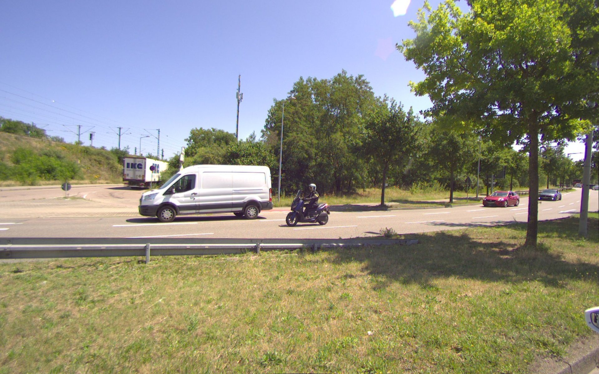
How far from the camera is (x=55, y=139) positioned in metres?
50.4

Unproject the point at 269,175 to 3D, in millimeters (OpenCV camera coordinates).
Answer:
(-1593, -627, 15170)

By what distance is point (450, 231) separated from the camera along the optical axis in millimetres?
9700

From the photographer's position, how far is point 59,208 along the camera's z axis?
15.7m

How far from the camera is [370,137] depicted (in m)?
23.8

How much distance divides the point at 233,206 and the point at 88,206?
9520 mm

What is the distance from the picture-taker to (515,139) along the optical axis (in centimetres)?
953

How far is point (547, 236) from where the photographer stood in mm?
9413

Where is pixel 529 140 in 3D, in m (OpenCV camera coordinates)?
(5.43, -1.12, 7.32)

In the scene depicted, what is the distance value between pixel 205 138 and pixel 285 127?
70.3ft

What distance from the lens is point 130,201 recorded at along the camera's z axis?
22.3m

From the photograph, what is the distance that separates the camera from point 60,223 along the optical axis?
1097cm

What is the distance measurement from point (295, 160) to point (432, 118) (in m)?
27.0

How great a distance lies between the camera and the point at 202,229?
10.2m

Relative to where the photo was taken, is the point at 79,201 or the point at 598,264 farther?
the point at 79,201

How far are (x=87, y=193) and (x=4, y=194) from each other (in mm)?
5568

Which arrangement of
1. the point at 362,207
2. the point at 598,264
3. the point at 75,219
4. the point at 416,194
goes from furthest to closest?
the point at 416,194 > the point at 362,207 > the point at 75,219 > the point at 598,264

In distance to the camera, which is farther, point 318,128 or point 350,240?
point 318,128

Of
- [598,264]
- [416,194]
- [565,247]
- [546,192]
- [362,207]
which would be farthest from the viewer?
[546,192]

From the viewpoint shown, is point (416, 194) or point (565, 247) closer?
point (565, 247)

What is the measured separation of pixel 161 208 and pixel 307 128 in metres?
24.0

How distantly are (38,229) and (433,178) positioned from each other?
155 ft

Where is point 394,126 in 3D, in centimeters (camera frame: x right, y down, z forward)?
(690, -448, 2283)
